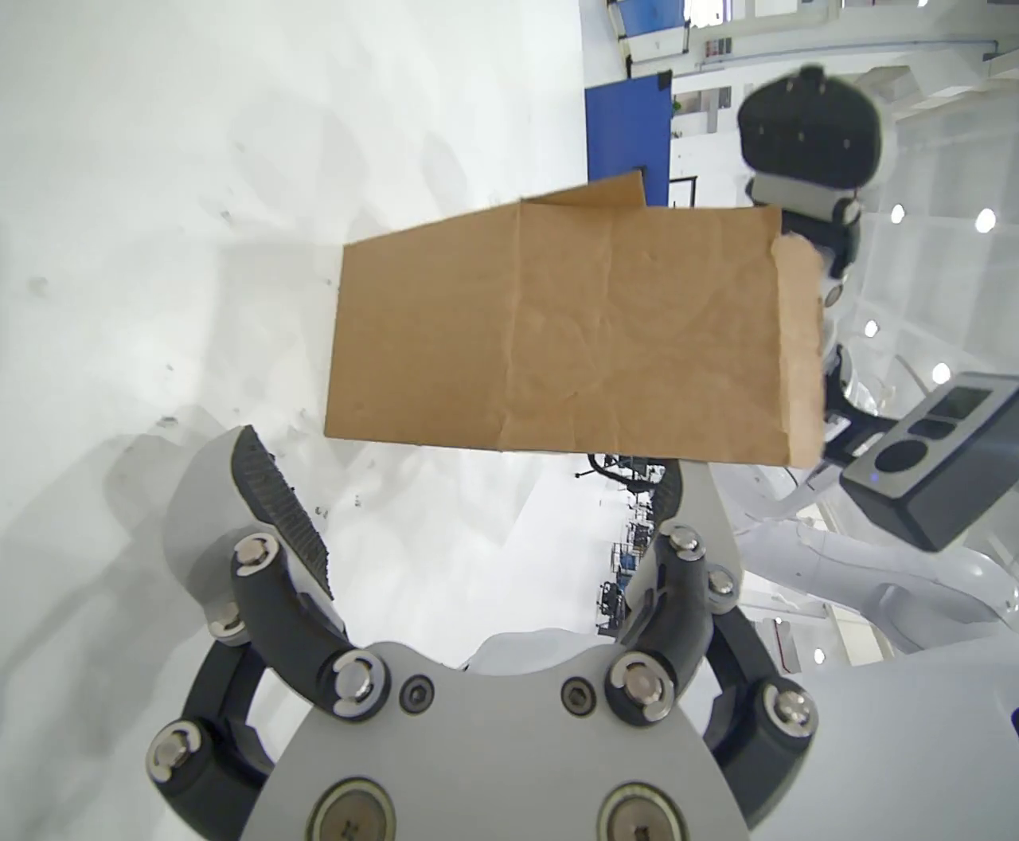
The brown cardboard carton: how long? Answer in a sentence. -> It's 6.8 inches long.
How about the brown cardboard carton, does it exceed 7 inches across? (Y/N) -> N
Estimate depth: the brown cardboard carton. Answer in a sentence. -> It's roughly 4.8 inches from the lens.
